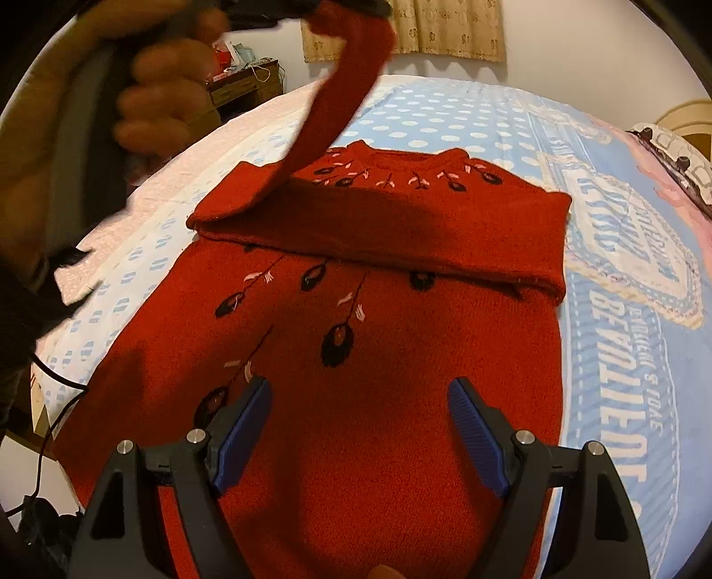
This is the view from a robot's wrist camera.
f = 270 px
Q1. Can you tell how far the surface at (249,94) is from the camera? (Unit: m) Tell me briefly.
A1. The scene depth at the surface at (249,94) is 1.548m.

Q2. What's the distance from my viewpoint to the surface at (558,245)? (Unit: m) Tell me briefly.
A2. The surface at (558,245) is at a depth of 0.188m.

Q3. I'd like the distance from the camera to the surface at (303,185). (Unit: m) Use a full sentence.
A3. The camera's distance to the surface at (303,185) comes out to 0.299m.

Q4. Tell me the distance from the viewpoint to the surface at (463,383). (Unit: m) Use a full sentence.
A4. The picture puts the surface at (463,383) at a depth of 0.101m.

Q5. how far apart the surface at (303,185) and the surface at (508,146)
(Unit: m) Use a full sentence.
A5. In the real scene, the surface at (303,185) and the surface at (508,146) are separated by 0.334m, point to point.

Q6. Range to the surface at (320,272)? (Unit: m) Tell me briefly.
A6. The depth of the surface at (320,272) is 0.212m.

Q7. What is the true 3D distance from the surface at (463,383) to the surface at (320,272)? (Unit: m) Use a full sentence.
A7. Taking depth into account, the surface at (463,383) and the surface at (320,272) are 0.144m apart.

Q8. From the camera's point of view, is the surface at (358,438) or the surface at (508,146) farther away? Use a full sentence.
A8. As for the surface at (508,146) and the surface at (358,438), the farther away is the surface at (508,146).

